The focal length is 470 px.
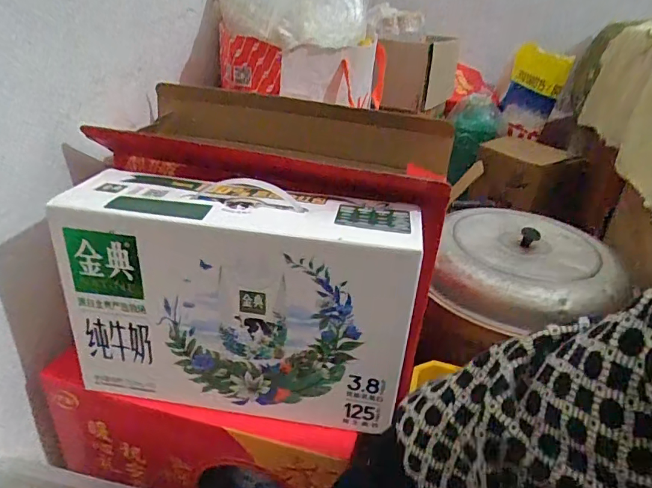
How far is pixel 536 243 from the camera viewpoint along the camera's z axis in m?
0.73

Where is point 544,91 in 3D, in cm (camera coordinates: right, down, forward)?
(52.7, -37.0, 112.5)

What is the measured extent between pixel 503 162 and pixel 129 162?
0.76 metres

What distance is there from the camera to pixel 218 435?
47.0cm

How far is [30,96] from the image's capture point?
1.545 feet

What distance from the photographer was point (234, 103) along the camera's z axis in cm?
56.8

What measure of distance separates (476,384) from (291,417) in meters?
0.23

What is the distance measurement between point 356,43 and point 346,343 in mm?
399

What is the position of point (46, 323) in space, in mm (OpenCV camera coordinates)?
(-318, 90, 529)

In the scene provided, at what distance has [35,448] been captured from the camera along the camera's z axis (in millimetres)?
534

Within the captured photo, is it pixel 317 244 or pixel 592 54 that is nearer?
pixel 317 244

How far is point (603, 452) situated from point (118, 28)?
2.044 feet

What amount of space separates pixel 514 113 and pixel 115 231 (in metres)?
1.09

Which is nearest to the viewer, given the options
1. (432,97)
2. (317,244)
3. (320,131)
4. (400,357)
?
(317,244)

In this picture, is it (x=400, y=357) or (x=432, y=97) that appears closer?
(x=400, y=357)

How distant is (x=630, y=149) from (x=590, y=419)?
790 mm

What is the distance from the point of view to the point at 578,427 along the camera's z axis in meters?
0.24

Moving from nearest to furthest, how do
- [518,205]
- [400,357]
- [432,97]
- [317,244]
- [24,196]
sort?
[317,244], [400,357], [24,196], [518,205], [432,97]

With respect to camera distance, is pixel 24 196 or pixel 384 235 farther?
pixel 24 196

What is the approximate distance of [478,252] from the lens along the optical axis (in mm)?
714

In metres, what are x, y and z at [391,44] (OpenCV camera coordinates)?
(0.125, -0.381, 0.889)

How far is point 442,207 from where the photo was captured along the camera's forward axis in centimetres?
44.7

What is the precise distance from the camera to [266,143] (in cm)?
60.1
